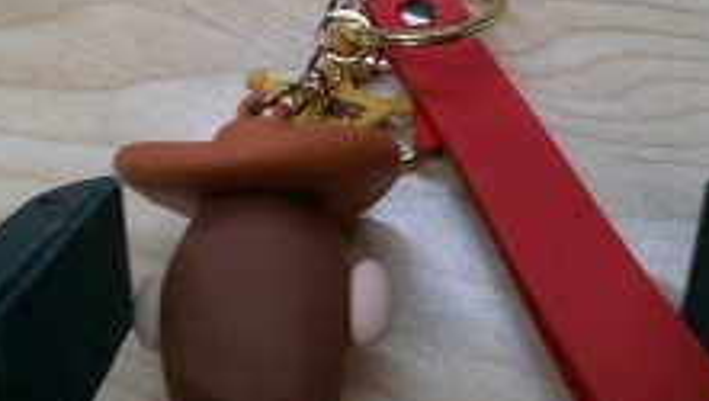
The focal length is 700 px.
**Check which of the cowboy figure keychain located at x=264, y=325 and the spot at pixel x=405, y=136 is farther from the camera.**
The spot at pixel x=405, y=136

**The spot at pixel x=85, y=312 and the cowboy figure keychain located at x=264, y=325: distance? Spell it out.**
Two centimetres

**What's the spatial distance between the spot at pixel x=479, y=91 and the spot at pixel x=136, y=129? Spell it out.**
Seven centimetres

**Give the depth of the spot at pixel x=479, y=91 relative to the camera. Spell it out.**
Twelve centimetres

